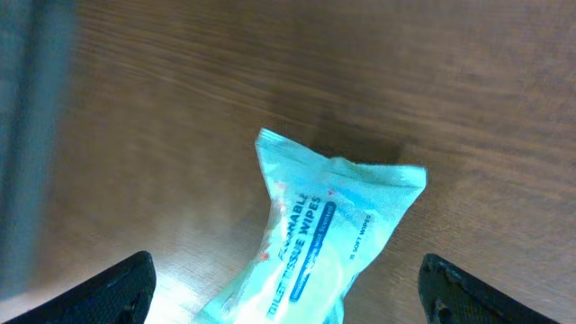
Estimate how much forward motion is left before the fingertips come level with the teal packet. Reply in plain English.
Answer:
0.042 m in the pointing direction.
For alignment with the teal packet, would you move the gripper left or right? Reply in plain English.
Answer:
Going by the photo, right.
